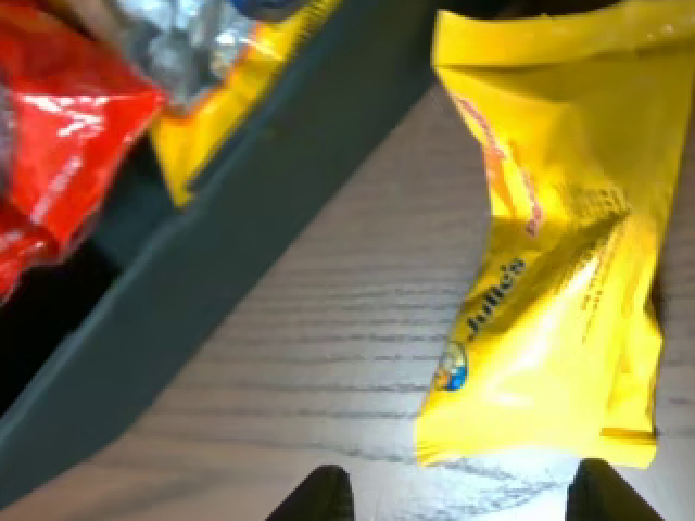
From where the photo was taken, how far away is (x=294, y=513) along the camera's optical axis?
0.079m

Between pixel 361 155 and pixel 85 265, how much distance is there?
4.10 inches

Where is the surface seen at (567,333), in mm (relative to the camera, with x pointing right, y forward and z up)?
(50, 154, -16)

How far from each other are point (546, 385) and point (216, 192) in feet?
0.284

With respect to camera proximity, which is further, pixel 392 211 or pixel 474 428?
pixel 392 211

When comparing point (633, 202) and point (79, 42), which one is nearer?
point (633, 202)

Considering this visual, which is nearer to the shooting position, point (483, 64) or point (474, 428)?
point (483, 64)

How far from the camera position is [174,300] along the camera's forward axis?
0.561 ft

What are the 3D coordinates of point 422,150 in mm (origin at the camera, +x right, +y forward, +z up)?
(21, 195, 30)

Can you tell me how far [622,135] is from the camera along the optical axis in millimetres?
144

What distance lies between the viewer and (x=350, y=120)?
6.29 inches

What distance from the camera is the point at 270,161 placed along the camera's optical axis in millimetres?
141

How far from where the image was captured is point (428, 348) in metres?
0.204

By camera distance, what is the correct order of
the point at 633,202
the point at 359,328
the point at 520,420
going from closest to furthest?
1. the point at 633,202
2. the point at 520,420
3. the point at 359,328

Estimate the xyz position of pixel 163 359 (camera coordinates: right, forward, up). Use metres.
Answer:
(-0.050, 0.208, -0.028)

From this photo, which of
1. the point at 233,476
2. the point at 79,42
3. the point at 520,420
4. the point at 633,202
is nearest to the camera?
the point at 633,202

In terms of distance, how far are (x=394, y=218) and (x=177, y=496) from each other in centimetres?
12.4

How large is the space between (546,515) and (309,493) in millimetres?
139

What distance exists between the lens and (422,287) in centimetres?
20.2

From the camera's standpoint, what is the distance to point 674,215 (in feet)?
0.564

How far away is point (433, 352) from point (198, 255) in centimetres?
7.9

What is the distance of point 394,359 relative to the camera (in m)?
0.209
